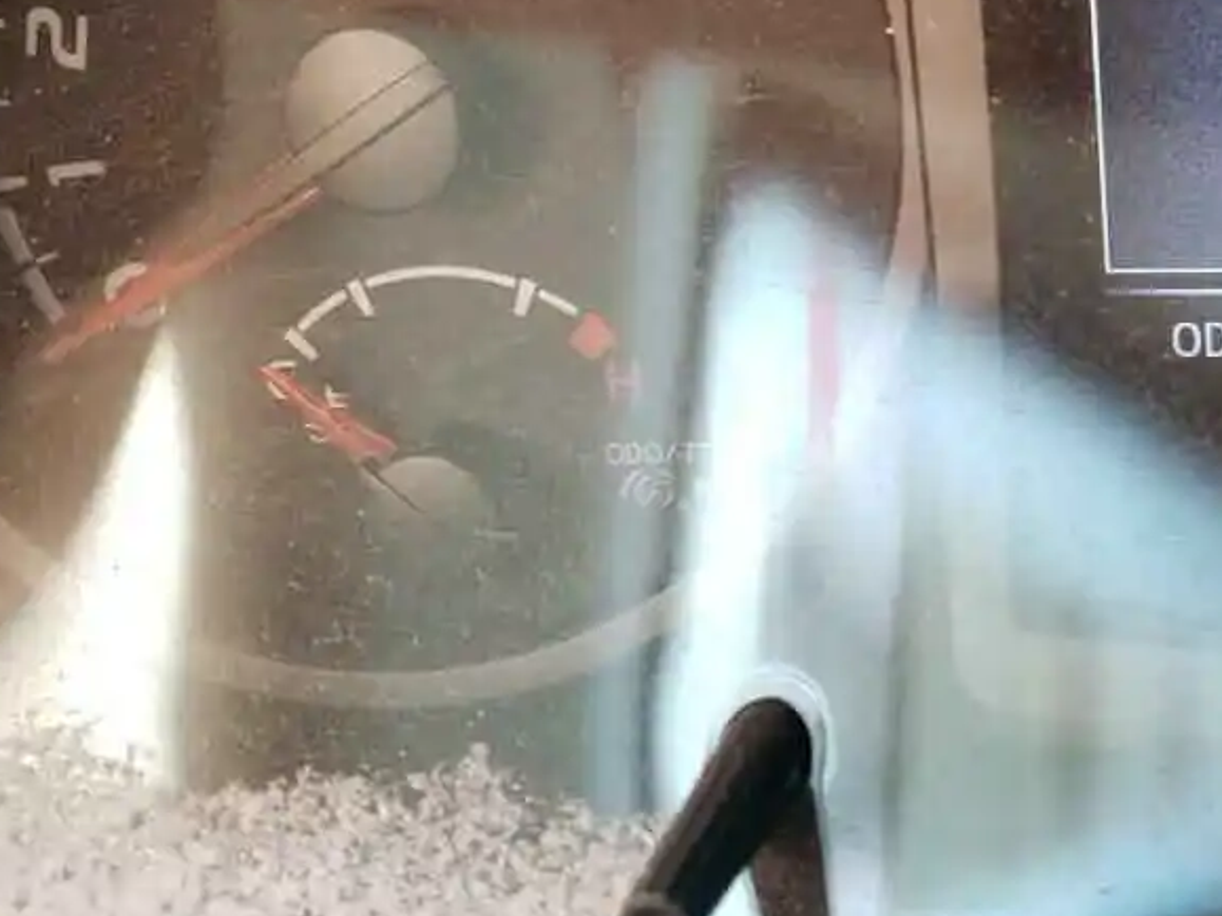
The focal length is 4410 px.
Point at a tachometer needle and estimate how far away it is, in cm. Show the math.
Location: (256, 207)
Edges: (41, 359), (435, 72)
Apparent span = √((435 − 41)² + (359 − 72)²) = 487 px
True span ≈ 4.5 cm
Depth = focal length × true span / apparent span = 4410 × 4.5 / 487 = 40.7 cm
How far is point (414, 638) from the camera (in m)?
0.413
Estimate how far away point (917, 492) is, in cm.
40.2
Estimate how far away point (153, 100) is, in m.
0.411
